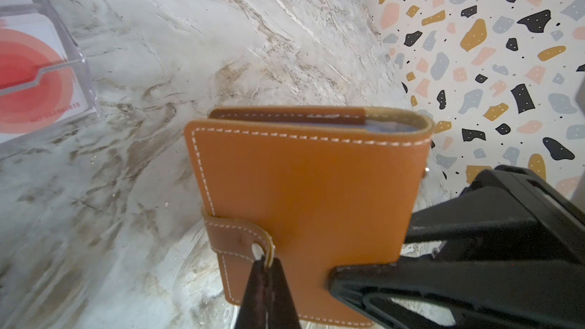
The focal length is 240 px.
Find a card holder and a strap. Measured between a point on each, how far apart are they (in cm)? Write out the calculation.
Card holder: at (309, 189), depth ~ 8.0 cm
Strap: at (233, 235), depth ~ 9.5 cm
Difference across the image ~ 3.4 cm
Depth difference = 9.5 - 8.0 = 1.5 cm
Distance = sqrt(difference across the image**2 + depth difference**2) = sqrt(3.4**2 + 1.5**2) = 3.7 cm
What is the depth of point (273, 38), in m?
0.341
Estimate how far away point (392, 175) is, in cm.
7.1
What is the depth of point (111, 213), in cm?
16.4
